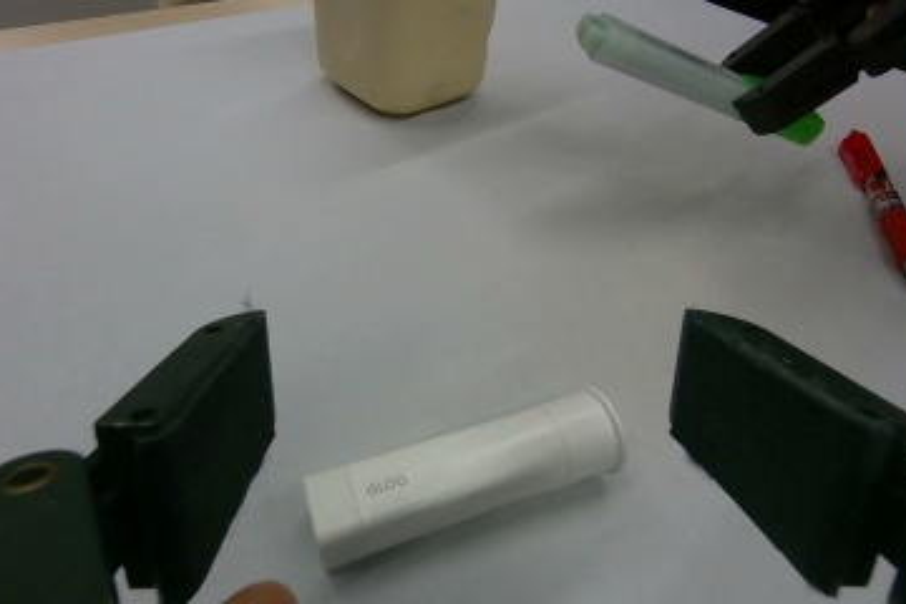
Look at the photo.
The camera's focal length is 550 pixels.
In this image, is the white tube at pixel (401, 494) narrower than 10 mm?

No.

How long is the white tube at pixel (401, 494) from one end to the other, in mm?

Estimated 85 mm.

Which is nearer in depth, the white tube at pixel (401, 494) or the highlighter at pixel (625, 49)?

the white tube

